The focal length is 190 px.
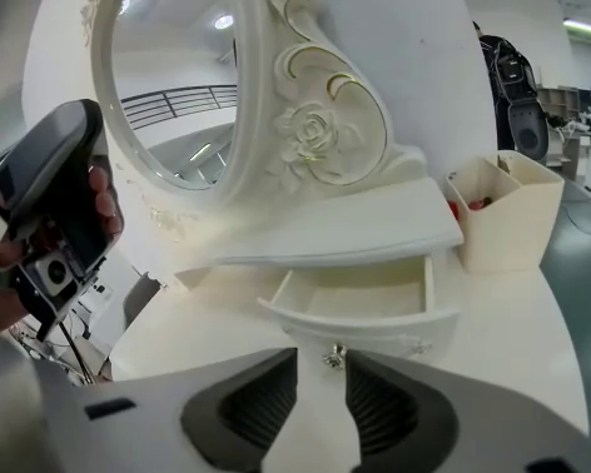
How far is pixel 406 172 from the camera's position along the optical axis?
8.34 inches

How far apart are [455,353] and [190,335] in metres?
0.41

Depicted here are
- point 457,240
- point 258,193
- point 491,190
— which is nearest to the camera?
point 457,240

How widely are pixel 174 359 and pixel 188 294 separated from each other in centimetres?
20.6

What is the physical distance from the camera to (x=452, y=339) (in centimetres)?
12.2

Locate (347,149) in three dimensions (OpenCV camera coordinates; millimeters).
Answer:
(63, -113, 228)

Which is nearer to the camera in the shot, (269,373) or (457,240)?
(269,373)

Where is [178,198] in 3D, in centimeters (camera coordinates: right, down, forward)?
(-27.6, -9.3, 42.4)

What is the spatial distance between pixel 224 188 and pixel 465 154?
0.39 m

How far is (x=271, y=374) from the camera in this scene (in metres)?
0.08

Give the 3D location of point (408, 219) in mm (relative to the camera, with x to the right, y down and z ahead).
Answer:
(101, -17, 152)

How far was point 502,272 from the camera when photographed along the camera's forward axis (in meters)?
0.14

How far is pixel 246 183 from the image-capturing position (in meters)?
0.32

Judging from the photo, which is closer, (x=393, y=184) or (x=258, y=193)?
(x=393, y=184)

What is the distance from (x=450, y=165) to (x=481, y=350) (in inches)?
9.14

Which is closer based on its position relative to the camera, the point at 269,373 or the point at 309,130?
the point at 269,373

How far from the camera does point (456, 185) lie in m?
0.21

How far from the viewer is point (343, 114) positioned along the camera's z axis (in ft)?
0.66

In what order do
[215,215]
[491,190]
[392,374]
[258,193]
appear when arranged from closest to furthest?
[392,374] → [491,190] → [258,193] → [215,215]

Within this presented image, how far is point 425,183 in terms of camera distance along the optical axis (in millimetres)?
195

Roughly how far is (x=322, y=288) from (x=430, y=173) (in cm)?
22.1

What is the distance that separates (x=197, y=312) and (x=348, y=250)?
378 millimetres

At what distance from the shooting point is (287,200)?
32.3cm
